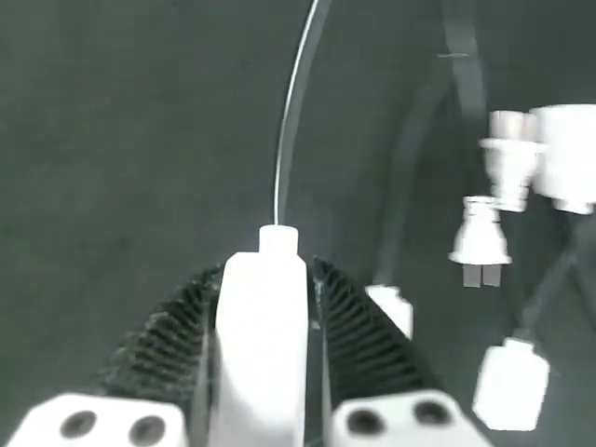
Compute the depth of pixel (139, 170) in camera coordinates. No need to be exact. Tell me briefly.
From the lens, pixel (139, 170) is about 215 millimetres away.
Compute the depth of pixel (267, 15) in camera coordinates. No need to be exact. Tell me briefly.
From the lens, pixel (267, 15) is about 204 millimetres away.
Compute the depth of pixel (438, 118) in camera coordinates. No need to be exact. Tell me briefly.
From the lens, pixel (438, 118) is about 231 millimetres away.
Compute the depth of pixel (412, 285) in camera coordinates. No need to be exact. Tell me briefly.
From the lens, pixel (412, 285) is about 256 millimetres away.
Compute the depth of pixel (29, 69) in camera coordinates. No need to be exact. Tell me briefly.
From the lens, pixel (29, 69) is about 195 millimetres away.
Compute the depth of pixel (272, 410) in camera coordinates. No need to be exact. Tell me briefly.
From the lens, pixel (272, 410) is about 108 millimetres away.
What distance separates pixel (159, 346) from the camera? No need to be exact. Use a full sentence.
From the viewpoint of this photo, pixel (159, 346) is 94 millimetres away.
